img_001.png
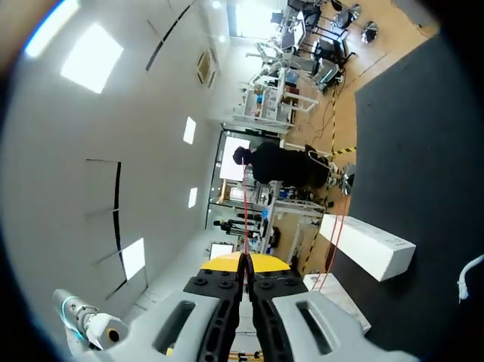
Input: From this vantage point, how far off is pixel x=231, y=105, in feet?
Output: 14.6 feet
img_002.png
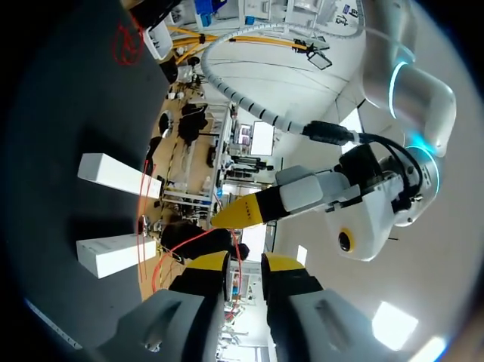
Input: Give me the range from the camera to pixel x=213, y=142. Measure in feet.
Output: 14.1 feet
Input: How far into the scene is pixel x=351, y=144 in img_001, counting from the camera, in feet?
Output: 4.9 feet
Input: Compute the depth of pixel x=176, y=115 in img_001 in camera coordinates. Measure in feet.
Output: 8.9 feet
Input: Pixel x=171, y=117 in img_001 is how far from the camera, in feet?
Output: 8.3 feet
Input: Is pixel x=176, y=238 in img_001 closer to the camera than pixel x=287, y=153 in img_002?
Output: Yes
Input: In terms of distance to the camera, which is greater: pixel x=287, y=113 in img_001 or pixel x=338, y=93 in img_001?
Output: Pixel x=287, y=113 in img_001
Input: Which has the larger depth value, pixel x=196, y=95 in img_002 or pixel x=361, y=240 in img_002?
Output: Pixel x=196, y=95 in img_002
